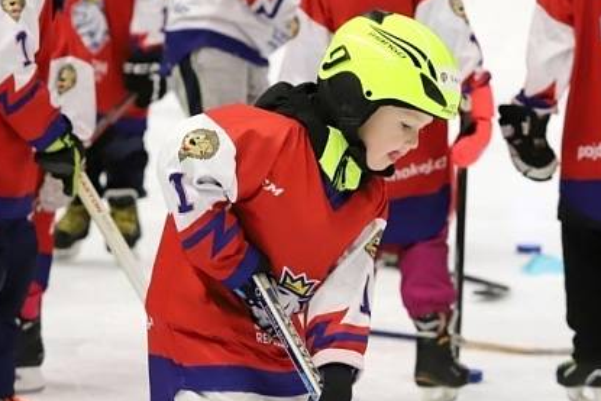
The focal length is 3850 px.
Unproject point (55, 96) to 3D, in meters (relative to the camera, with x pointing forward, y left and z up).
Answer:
(8.19, 0.52, 0.22)

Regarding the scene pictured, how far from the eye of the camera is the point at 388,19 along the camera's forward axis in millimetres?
5753

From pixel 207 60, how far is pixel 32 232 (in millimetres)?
2723

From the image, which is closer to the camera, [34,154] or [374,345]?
[34,154]

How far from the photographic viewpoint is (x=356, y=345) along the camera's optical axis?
5.85 metres

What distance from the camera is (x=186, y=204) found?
568cm

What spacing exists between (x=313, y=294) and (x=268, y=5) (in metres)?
4.09

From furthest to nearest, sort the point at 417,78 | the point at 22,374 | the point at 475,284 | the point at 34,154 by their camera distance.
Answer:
the point at 475,284
the point at 22,374
the point at 34,154
the point at 417,78

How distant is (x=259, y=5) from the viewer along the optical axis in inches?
394

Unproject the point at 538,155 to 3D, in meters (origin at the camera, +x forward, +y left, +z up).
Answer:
(8.66, -0.53, 0.10)

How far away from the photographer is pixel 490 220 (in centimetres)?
1243

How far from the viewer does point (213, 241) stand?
18.7 feet

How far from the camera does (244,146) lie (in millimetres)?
5697

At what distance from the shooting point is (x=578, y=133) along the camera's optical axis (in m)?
8.69

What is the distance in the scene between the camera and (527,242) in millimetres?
11884

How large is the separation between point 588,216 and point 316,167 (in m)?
2.99

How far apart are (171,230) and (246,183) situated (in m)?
0.27

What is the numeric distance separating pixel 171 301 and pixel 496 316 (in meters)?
4.56

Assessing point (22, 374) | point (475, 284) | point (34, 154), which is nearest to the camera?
point (34, 154)

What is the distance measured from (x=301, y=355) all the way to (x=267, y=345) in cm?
21

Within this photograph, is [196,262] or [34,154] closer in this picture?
[196,262]

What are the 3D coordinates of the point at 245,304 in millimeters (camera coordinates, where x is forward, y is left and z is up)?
(5927, 85, -160)
